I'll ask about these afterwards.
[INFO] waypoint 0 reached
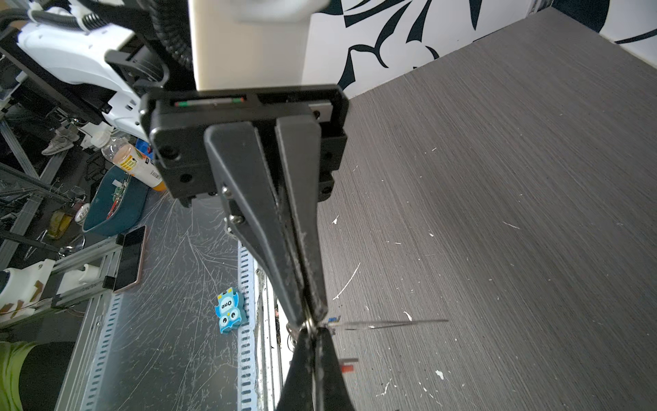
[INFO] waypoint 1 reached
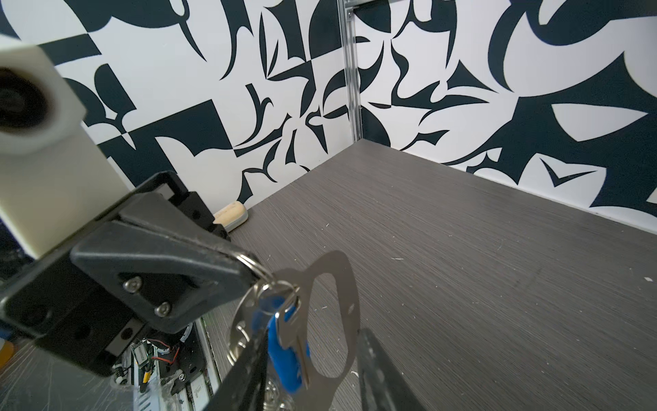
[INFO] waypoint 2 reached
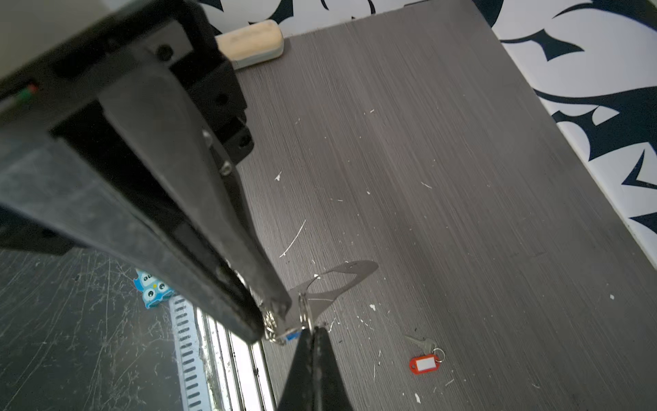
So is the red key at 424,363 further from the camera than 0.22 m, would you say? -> yes
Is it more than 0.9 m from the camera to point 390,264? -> no
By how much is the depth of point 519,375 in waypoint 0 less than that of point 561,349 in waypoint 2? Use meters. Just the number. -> 0.087
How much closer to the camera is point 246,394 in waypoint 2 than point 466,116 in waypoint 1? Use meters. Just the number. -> 0.240
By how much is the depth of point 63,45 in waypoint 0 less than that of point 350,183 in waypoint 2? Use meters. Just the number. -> 0.217
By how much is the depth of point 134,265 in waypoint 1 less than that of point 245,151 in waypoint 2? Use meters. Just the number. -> 0.030
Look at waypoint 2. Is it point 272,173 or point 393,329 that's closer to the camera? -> point 393,329
